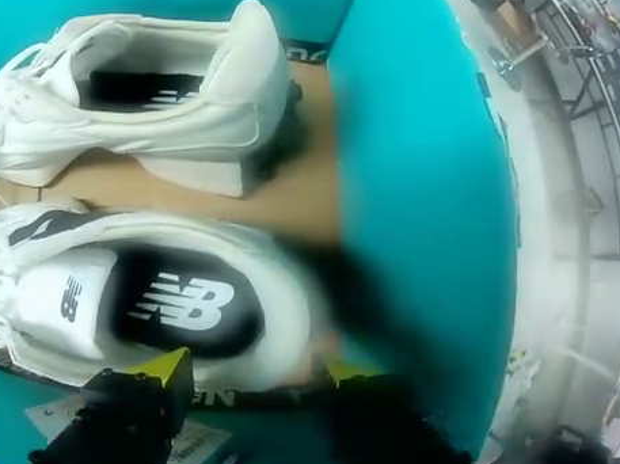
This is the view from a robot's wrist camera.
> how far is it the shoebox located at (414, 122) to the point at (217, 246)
0.102 m.
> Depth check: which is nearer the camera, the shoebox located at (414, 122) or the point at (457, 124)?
The point at (457, 124).
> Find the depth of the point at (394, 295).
0.141 m.
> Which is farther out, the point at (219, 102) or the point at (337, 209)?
The point at (337, 209).
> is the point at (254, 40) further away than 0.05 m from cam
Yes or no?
Yes.
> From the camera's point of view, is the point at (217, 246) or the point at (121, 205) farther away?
The point at (121, 205).
